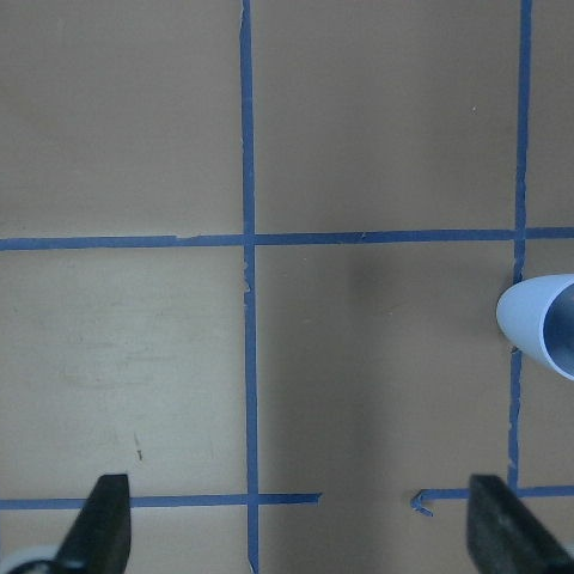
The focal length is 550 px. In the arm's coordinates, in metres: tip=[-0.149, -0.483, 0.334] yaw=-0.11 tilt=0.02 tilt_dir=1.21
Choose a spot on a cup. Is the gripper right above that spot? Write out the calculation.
Cup: at (539, 316)
Spot straight below the gripper: (264, 321)
Error right in the image ≈ 0.205 m
Error up in the image ≈ 0.015 m
Image right, in the arm's axes = (cos(yaw), sin(yaw)) = (cos(-0.11), sin(-0.11)) = (0.994, -0.110)
Image up, in the arm's axes = (-sin(yaw), cos(yaw)) = (0.110, 0.994)
Move = error right × image right + error up × image up = 0.205 × (0.994, -0.110) + 0.015 × (0.110, 0.994) = (0.205, -0.008) m
New position = tip + move = (-0.149, -0.483) + (0.205, -0.008) = (0.056, -0.491) m
Length of the move = √(0.205² + (-0.008)²) = 0.205 m
Lined up (within 0.02 m)? 0.205 ≥ 0.02, so no
